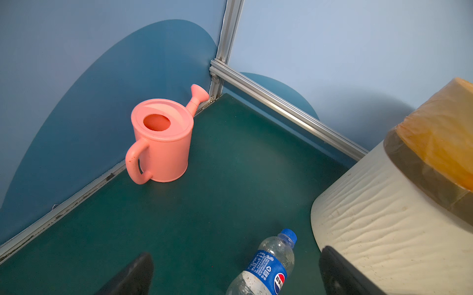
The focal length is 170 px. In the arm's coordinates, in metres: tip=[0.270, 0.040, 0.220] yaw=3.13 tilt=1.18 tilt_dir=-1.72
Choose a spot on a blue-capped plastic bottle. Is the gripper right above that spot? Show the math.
Blue-capped plastic bottle: pixel (261, 280)
Going straight down, the gripper lands at: (186, 291)
Error right in the image ~ 0.096 m
Error up in the image ~ 0.009 m
Image right, in the arm's axes = (cos(yaw), sin(yaw)) = (cos(3.13), sin(3.13)) = (-1.000, 0.012)
Image up, in the arm's axes = (-sin(yaw), cos(yaw)) = (-0.012, -1.000)
Move = error right * image right + error up * image up = 0.096 * (-1.000, 0.012) + 0.009 * (-0.012, -1.000) = (-0.096, -0.008) m
Target = tip + move = (0.270, 0.040) + (-0.096, -0.008) = (0.174, 0.032) m
Distance to move = sqrt((-0.096)**2 + (-0.008)**2) = 0.096 m
Lined up (within 0.02 m)? 0.096 >= 0.02, so no
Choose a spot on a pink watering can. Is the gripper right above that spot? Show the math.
Pink watering can: pixel (161, 119)
Going straight down, the gripper lands at: (186, 291)
Error right in the image ~ -0.088 m
Error up in the image ~ 0.210 m
Image right, in the arm's axes = (cos(yaw), sin(yaw)) = (cos(3.13), sin(3.13)) = (-1.000, 0.012)
Image up, in the arm's axes = (-sin(yaw), cos(yaw)) = (-0.012, -1.000)
Move = error right * image right + error up * image up = -0.088 * (-1.000, 0.012) + 0.210 * (-0.012, -1.000) = (0.085, -0.211) m
Target = tip + move = (0.270, 0.040) + (0.085, -0.211) = (0.355, -0.171) m
Distance to move = sqrt(0.085**2 + (-0.211)**2) = 0.227 m
Lined up (within 0.02 m)? 0.227 >= 0.02, so no
